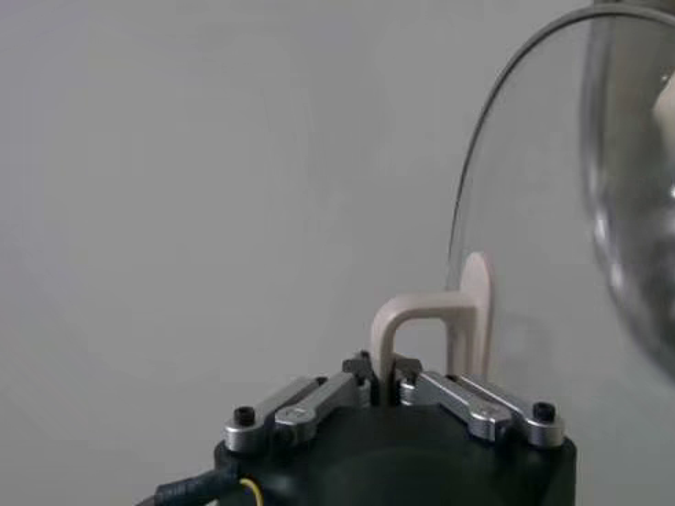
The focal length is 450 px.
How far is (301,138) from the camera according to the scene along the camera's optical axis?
584 mm

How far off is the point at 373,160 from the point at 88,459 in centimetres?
62.2

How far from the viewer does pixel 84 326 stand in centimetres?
67.4

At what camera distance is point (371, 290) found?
23.01 inches

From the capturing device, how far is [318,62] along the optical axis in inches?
22.39

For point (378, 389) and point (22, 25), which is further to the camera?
point (22, 25)

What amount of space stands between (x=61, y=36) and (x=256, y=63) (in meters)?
0.28

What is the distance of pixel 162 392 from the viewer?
661 mm

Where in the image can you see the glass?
(558,248)

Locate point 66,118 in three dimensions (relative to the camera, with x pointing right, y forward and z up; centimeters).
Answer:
(-37.8, 64.3, 18.7)

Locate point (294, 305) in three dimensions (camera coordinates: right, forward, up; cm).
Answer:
(-5.7, 60.9, -7.1)

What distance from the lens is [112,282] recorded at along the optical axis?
66.2 centimetres

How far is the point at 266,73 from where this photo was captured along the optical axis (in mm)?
585

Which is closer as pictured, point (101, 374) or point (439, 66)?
point (439, 66)

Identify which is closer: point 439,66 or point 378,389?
point 378,389

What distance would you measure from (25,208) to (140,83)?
0.26m

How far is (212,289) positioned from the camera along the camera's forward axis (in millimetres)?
633

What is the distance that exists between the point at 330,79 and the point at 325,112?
4.1 centimetres
